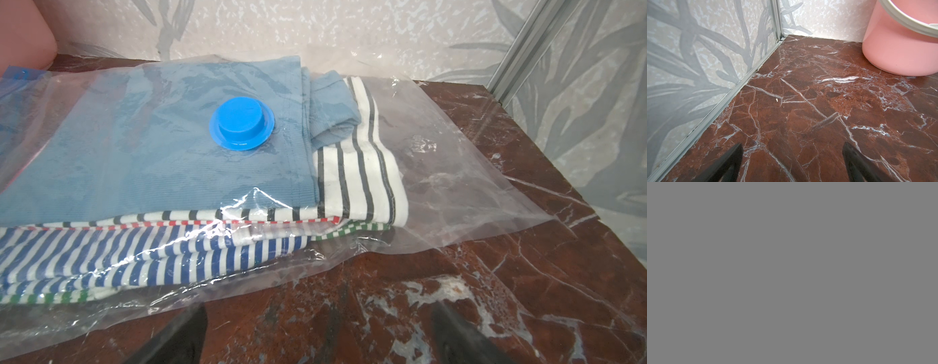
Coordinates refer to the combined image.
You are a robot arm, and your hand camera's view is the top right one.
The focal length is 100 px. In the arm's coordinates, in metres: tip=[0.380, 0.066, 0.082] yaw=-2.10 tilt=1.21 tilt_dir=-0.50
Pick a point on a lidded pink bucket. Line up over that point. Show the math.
Lidded pink bucket: pixel (899, 47)
Spot straight below the gripper: (795, 163)
Offset right in the picture ≈ 0.206 m
Offset up in the picture ≈ 0.162 m
Picture right, in the arm's axes = (cos(yaw), sin(yaw)) = (cos(-2.10), sin(-2.10)) = (-0.505, -0.863)
Picture up, in the arm's axes = (-sin(yaw), cos(yaw)) = (0.863, -0.505)
Move = offset right * picture right + offset up * picture up = 0.206 * (-0.505, -0.863) + 0.162 * (0.863, -0.505) = (0.036, -0.260) m
Target = tip + move = (0.380, 0.066) + (0.036, -0.260) = (0.416, -0.194) m
Length of the move = sqrt(0.036^2 + (-0.260)^2) = 0.262 m
Lined up before moving (within 0.02 m)? 0.262 >= 0.02, so no
